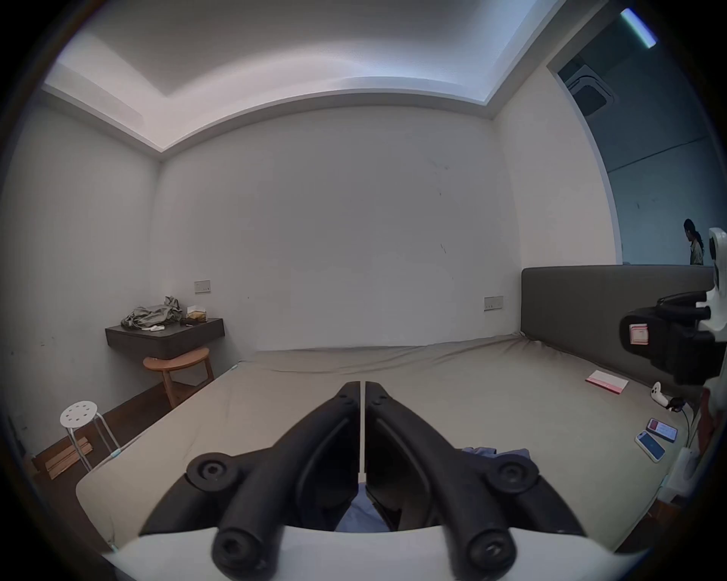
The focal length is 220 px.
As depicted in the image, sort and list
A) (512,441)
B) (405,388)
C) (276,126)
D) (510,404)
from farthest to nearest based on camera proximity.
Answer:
(276,126), (405,388), (510,404), (512,441)

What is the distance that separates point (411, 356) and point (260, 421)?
34.73 inches

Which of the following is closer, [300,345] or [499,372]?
[499,372]

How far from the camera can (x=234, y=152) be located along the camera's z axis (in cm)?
131.7

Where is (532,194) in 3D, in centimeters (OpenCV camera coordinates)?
(120.7, -69.8, 113.4)

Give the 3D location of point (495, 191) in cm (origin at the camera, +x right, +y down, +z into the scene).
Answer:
(100.9, -76.7, 134.3)

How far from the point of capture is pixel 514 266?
1.375 m

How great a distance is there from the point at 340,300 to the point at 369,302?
0.622 feet

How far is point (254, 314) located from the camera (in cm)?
139.7

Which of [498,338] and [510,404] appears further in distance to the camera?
[498,338]

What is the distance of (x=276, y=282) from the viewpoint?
1.383 meters

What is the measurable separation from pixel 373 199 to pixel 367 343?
3.164ft

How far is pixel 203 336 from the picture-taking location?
3.804ft

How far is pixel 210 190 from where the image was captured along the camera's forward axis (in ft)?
4.381

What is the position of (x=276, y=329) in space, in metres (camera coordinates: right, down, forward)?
(-0.608, 0.262, 1.404)

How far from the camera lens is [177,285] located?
1.382 metres

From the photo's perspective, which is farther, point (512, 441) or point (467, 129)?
point (467, 129)

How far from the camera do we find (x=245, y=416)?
637 mm

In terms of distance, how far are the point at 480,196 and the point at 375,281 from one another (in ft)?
3.325

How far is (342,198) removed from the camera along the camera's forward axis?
1.349 meters

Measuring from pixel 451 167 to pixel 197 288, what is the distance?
2.163 metres

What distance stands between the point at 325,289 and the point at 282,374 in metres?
0.602

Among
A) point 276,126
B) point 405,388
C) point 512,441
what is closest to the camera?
point 512,441
